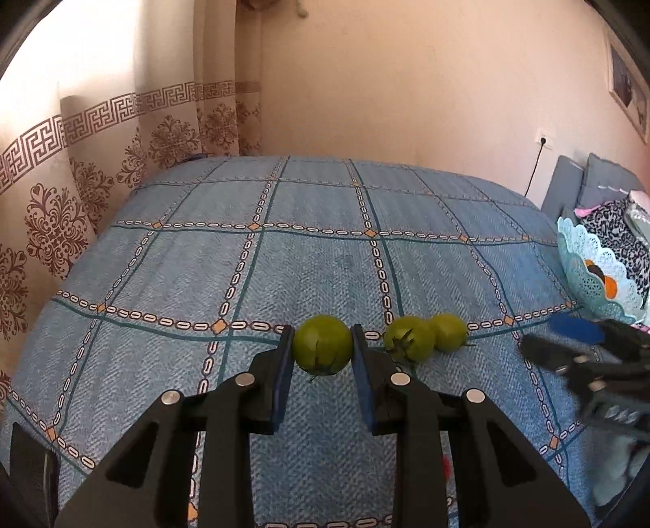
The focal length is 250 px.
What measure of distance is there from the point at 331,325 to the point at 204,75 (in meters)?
0.73

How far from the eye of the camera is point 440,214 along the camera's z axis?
12.41 inches

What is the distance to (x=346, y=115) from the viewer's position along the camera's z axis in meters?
0.94

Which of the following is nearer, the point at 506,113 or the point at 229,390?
the point at 229,390

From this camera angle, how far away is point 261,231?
0.25 m

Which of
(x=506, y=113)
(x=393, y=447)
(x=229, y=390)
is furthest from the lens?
(x=506, y=113)

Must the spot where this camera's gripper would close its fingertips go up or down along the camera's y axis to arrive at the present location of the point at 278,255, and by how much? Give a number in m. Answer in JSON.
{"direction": "up", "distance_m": 0.047}

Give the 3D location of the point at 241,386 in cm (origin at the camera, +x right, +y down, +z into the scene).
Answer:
(-2.6, 3.7, 7.0)

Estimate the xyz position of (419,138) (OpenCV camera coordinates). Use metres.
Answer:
(0.449, -0.600, 0.982)

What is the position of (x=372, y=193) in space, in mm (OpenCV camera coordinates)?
(72, -109, 347)

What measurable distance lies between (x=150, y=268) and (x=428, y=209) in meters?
0.35

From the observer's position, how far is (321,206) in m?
0.30

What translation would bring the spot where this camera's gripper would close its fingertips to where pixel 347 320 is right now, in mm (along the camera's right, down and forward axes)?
(19, 4, 53)

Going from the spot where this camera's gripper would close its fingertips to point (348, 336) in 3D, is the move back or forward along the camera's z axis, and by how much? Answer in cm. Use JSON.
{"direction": "back", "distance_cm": 2.3}

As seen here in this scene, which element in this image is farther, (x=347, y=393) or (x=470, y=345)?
(x=470, y=345)

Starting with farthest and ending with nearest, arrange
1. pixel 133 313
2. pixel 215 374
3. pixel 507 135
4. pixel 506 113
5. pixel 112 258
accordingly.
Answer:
pixel 507 135, pixel 506 113, pixel 112 258, pixel 133 313, pixel 215 374

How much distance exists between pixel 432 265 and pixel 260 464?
229 millimetres

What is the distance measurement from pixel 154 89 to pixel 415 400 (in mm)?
632

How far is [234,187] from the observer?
0.33 m

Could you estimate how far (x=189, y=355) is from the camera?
145 mm

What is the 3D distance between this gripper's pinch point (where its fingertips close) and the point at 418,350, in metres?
0.07

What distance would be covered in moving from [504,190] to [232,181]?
568 mm

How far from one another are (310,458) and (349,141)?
114.1cm

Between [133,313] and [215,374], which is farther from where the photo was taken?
[133,313]

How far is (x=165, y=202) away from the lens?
0.29 m

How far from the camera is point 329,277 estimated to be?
215 millimetres

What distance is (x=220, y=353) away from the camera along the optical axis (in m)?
0.15
